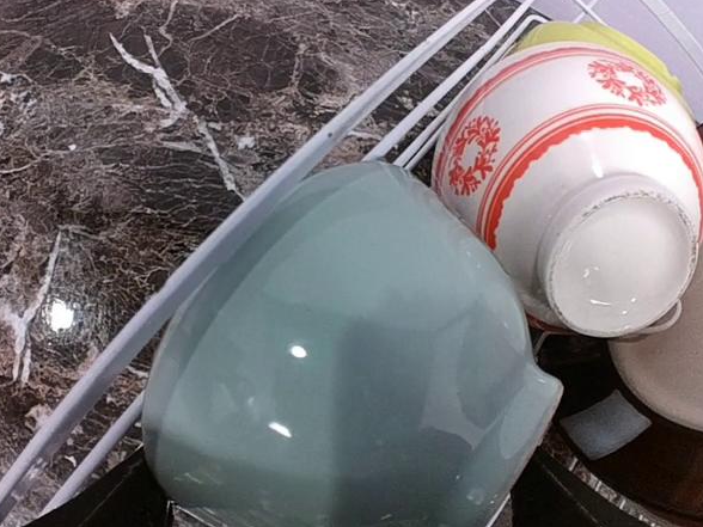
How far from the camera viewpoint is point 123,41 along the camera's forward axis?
7.29 inches

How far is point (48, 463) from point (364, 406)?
6.33 inches

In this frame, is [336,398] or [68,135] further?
[68,135]

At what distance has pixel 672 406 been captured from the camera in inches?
4.18

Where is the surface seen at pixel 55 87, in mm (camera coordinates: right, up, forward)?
(-160, 96, 168)

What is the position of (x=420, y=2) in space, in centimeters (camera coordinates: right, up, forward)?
(5.1, 19.0, 25.5)

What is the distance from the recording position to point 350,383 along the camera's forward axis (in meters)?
0.062

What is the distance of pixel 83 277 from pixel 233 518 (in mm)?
138

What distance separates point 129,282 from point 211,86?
10.9cm

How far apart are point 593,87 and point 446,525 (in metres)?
0.116

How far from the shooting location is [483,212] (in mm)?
114

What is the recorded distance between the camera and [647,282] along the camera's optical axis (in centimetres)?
9.3

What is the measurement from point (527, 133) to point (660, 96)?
51mm

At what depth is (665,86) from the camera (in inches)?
3.99

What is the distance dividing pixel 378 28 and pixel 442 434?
9.82 inches

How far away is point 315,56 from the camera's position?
0.707 feet

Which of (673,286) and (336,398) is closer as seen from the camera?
(336,398)

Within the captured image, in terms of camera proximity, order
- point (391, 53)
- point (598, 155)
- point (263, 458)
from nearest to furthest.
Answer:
point (263, 458) → point (598, 155) → point (391, 53)

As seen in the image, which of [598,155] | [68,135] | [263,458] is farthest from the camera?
[68,135]

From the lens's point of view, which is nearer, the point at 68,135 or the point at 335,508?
the point at 335,508

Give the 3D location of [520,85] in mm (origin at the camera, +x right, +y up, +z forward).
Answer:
(51, 53, 109)

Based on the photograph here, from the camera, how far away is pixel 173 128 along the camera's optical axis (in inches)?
7.15

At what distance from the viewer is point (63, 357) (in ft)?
0.467
